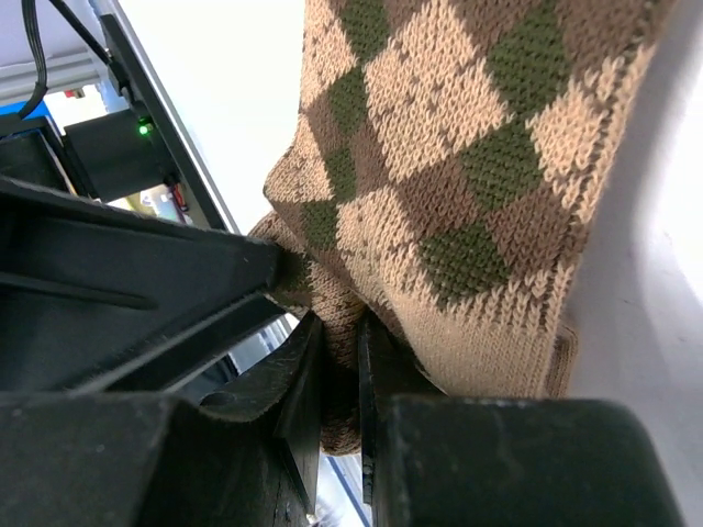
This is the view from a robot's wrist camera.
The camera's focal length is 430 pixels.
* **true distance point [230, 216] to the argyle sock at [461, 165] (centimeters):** 25.1
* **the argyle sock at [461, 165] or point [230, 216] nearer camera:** argyle sock at [461, 165]
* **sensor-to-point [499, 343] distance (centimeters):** 7.7
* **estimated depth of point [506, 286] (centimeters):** 7.5
